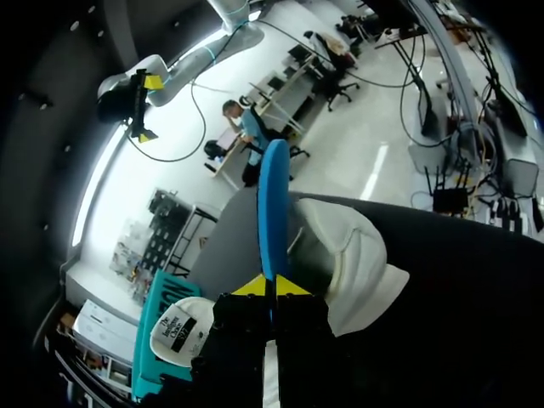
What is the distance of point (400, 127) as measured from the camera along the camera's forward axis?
1.120 m

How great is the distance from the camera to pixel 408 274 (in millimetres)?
121

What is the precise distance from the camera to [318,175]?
1765mm

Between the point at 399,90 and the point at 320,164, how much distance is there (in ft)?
4.454

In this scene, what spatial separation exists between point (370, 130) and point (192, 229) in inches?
116.38

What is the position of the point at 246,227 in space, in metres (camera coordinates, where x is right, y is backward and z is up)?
(-0.070, -0.489, -0.051)

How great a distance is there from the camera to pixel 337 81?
2172 millimetres

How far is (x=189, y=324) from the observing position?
112 millimetres

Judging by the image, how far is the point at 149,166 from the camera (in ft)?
7.832

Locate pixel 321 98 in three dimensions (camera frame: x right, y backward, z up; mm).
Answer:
(1001, -3057, 2248)

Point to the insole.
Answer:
[274, 205]

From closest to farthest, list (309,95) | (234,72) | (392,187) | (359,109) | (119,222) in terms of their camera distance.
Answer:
(392,187) → (359,109) → (119,222) → (234,72) → (309,95)

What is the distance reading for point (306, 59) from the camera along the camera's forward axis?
2871mm

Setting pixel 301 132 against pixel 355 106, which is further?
pixel 301 132

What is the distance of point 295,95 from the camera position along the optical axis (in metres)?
3.213

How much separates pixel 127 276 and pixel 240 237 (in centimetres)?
349.2

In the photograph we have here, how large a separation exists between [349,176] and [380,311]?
1.437 meters
